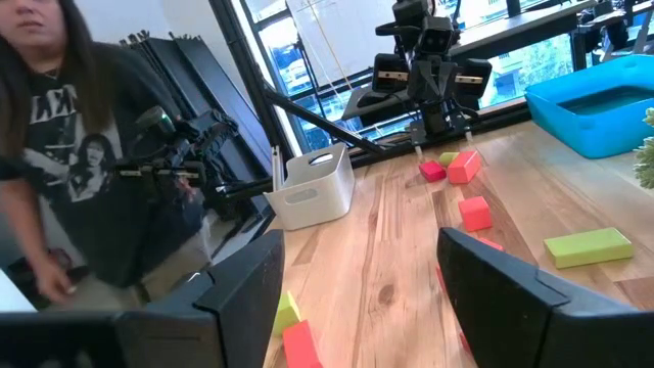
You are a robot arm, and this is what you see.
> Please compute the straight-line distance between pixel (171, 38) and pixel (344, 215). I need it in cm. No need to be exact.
Roughly 296 cm
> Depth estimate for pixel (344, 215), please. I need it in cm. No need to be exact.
Roughly 58 cm
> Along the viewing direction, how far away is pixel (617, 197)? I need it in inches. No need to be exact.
Roughly 15 in
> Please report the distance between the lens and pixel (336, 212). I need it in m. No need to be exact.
Roughly 0.57 m
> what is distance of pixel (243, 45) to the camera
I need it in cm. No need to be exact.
Roughly 71 cm
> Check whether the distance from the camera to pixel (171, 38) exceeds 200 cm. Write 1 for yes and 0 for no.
1
